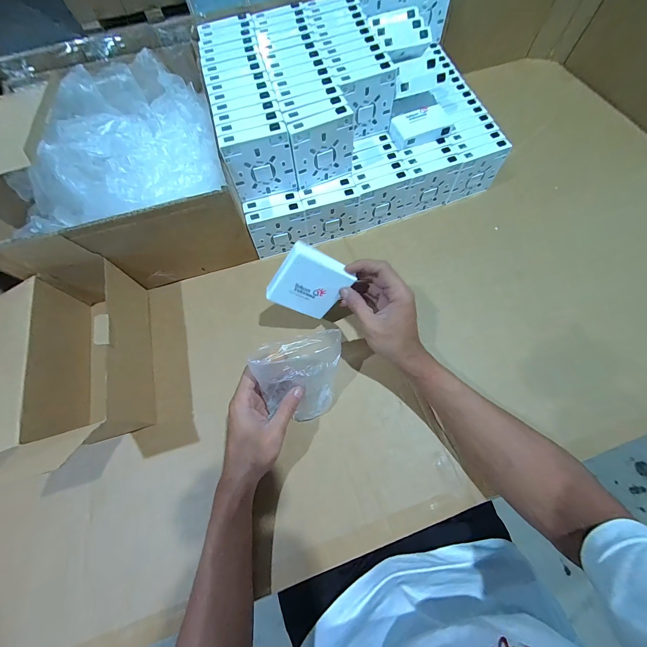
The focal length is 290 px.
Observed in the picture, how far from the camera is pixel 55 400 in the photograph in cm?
35.7

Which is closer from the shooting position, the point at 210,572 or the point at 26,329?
the point at 210,572

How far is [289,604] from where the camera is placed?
0.417 metres

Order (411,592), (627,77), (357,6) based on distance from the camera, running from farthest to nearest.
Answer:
(627,77) > (357,6) > (411,592)

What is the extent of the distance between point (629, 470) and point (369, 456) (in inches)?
50.45

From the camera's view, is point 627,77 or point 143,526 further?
point 627,77

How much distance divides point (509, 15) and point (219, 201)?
0.812 meters

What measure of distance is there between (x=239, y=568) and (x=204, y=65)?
626 mm

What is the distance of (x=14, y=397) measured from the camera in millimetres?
317

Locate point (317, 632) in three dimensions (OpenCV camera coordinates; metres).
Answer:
(-0.007, 0.387, 0.358)

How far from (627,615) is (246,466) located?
12.95 inches

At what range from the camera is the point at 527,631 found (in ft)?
0.810

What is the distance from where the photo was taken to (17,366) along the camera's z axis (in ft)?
1.080

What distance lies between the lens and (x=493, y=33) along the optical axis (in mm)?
679

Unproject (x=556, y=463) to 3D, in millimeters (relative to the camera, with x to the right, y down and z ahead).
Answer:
(238, 143, 292)

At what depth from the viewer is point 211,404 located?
40.1cm

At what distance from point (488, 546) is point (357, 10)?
0.804 m

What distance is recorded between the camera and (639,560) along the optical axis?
234mm

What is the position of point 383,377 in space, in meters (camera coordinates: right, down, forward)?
(0.085, 0.077, 0.406)

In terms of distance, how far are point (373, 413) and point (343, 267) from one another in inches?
7.88

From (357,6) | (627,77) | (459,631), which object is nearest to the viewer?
(459,631)

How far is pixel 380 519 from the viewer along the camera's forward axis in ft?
1.134

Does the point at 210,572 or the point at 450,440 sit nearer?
the point at 210,572
